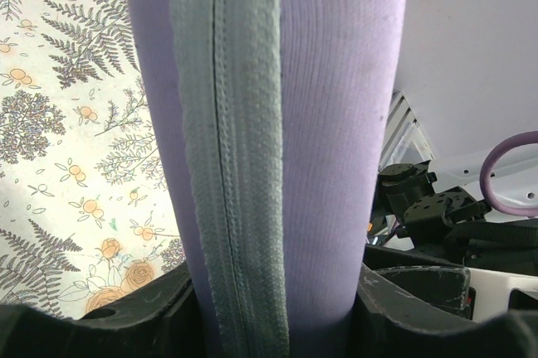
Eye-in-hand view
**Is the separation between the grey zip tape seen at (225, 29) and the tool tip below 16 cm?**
Yes

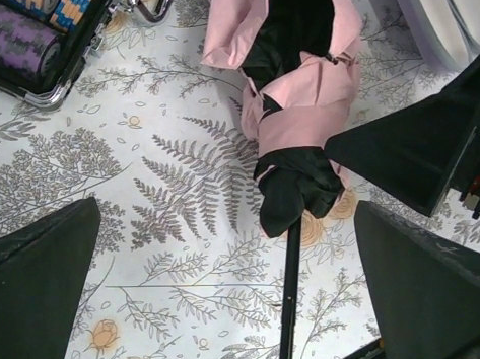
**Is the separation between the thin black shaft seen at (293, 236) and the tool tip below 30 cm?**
Yes

